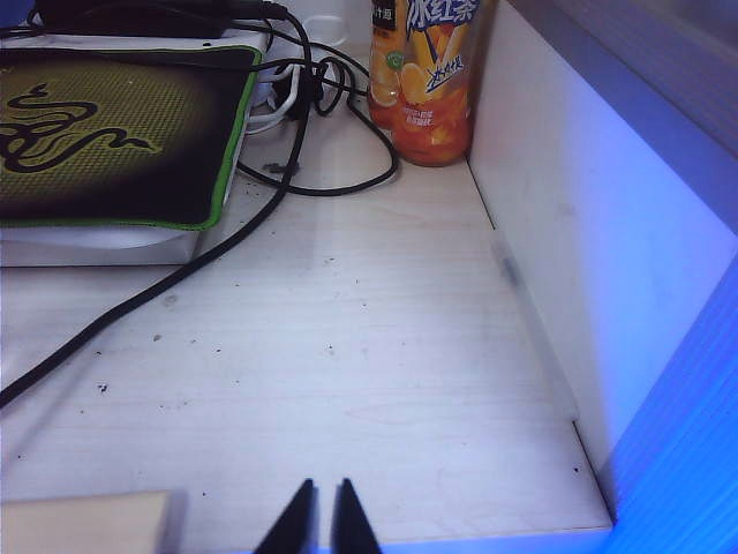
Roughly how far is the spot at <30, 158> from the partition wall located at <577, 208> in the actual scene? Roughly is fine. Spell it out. Thirty centimetres.
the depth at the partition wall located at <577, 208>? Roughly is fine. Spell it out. Twenty-six centimetres.
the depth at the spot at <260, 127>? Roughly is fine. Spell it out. Forty-five centimetres.
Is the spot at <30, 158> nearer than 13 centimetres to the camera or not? Nope.
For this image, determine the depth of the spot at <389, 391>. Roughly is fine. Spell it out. Twenty-seven centimetres.
